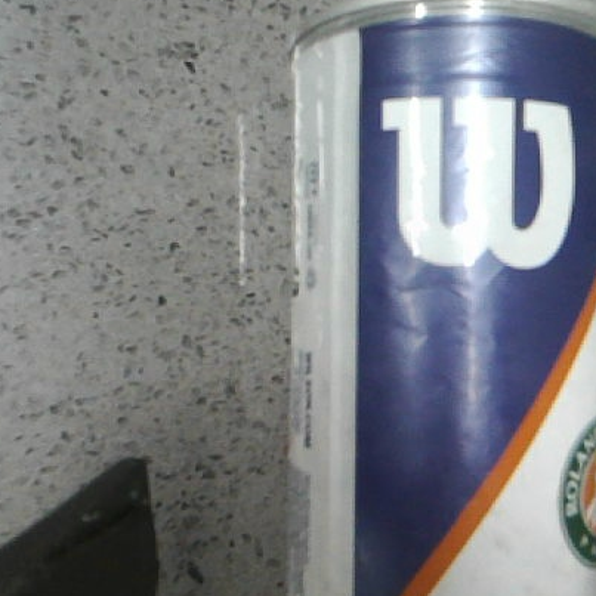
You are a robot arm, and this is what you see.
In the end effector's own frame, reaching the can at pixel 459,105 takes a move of 0.4 in to the right, 2.3 in up and 1.2 in forward.
